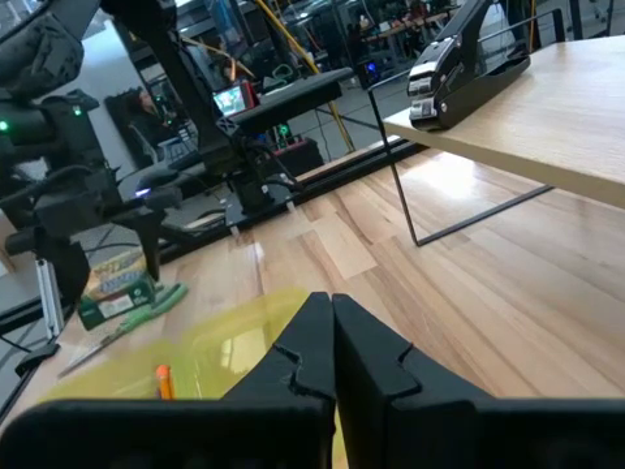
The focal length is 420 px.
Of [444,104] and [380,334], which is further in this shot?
[444,104]

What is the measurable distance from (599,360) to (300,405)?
0.324 metres

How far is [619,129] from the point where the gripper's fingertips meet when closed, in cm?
19.2

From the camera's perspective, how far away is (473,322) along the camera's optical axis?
35.7 cm

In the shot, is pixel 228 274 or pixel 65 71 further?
pixel 228 274

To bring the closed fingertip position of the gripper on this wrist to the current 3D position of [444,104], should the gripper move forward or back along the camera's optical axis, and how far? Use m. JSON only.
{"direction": "forward", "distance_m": 0.200}

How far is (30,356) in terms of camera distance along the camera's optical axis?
1.962 feet

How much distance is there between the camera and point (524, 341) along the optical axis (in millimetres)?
320

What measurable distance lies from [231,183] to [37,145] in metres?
0.378

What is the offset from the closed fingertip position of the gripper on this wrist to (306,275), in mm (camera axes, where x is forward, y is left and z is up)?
(418, 14, -32)

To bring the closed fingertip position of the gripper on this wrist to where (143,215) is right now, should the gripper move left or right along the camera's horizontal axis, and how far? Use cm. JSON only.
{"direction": "left", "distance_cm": 18.4}

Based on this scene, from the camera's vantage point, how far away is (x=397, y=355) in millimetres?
72

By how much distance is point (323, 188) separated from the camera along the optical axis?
77.5 centimetres

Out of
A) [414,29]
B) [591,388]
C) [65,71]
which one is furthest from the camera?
[414,29]

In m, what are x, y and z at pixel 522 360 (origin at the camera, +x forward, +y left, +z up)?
(0.306, -0.150, -0.090)

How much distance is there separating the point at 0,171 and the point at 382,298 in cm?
37.1

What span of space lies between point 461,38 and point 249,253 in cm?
43.6

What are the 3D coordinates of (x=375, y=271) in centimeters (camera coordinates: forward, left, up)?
(48.0, -7.1, -4.2)

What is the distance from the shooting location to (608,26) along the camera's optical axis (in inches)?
149.00

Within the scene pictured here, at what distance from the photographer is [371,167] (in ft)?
2.574

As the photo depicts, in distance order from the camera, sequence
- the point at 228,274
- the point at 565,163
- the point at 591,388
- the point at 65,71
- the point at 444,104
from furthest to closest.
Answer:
the point at 228,274
the point at 65,71
the point at 444,104
the point at 591,388
the point at 565,163

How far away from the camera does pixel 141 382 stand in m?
0.435

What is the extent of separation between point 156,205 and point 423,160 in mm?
470

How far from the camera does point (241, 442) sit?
0.035m

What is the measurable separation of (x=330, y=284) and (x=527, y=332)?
21.7cm

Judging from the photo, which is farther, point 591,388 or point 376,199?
point 376,199

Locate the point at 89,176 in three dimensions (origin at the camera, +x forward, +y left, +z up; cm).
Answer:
(40.1, 21.8, 5.6)
